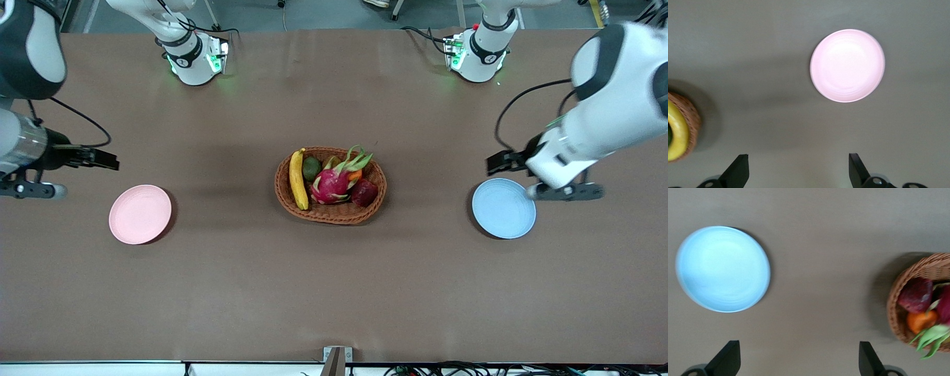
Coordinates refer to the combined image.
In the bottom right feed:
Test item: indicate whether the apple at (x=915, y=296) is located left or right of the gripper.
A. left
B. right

B

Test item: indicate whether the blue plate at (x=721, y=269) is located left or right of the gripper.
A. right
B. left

B

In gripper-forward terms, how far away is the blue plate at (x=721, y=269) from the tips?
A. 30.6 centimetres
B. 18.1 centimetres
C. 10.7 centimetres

A

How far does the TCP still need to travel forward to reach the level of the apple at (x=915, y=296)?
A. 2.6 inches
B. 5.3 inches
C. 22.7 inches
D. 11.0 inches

D

